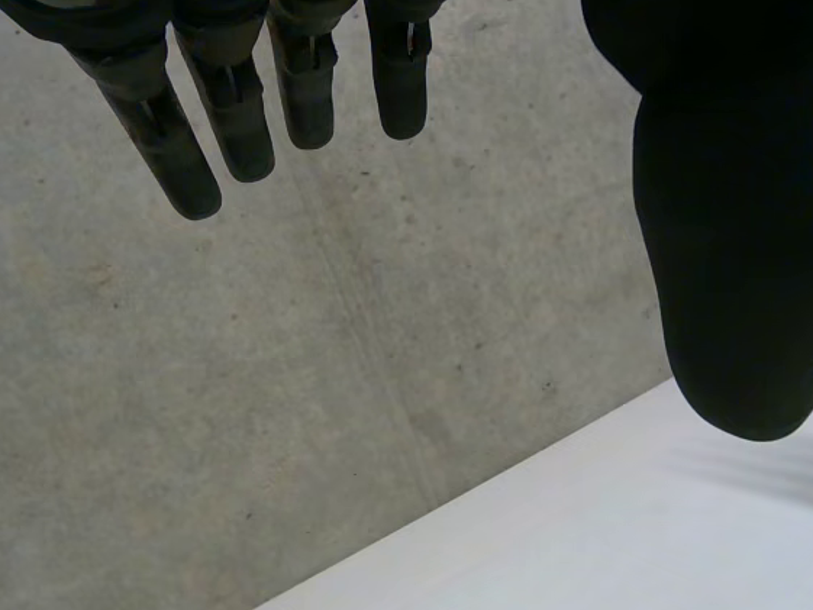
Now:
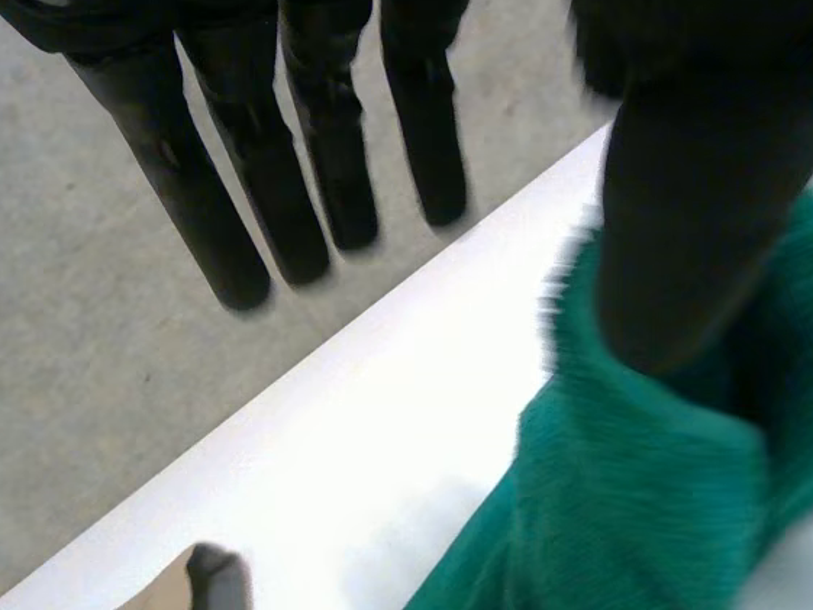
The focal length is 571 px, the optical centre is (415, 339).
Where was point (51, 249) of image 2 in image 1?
[200, 371]
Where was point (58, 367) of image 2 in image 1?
[170, 486]
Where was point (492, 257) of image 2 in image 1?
[627, 460]
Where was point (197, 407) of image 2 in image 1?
[288, 556]
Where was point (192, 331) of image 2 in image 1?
[304, 474]
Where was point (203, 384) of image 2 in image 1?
[300, 533]
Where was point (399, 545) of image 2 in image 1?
out of view
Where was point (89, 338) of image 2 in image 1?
[207, 463]
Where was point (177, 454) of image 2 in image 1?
[255, 603]
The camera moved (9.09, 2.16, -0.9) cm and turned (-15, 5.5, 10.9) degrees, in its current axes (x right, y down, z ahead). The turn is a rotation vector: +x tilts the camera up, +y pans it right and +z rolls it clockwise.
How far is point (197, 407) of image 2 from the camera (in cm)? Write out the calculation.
In image 1: (288, 556)
Lens distortion: small
With the camera's turn undone = (288, 556) rotated by (15, -5.5, -10.9) degrees = (268, 425)
Disparity in x = 268 - 197 = 71 px
Pixels from centre = 268 - 415 = -147 px
Depth = (focal length · move right - pixels from centre · move ahead) / disparity = (571 · 9.09 - (-147) · (-0.9)) / 71 = (5190.39 - 132.3) / 71 = 5058.09 / 71 = 71.2 cm
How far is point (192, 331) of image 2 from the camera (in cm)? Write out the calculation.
In image 1: (304, 474)
Lens distortion: small
With the camera's turn undone = (304, 474) rotated by (15, -5.5, -10.9) degrees = (264, 348)
Disparity in x = 264 - 192 = 72 px
Pixels from centre = 264 - 415 = -151 px
Depth = (focal length · move right - pixels from centre · move ahead) / disparity = (571 · 9.09 - (-151) · (-0.9)) / 72 = (5190.39 - 135.9) / 72 = 5054.49 / 72 = 70.2 cm
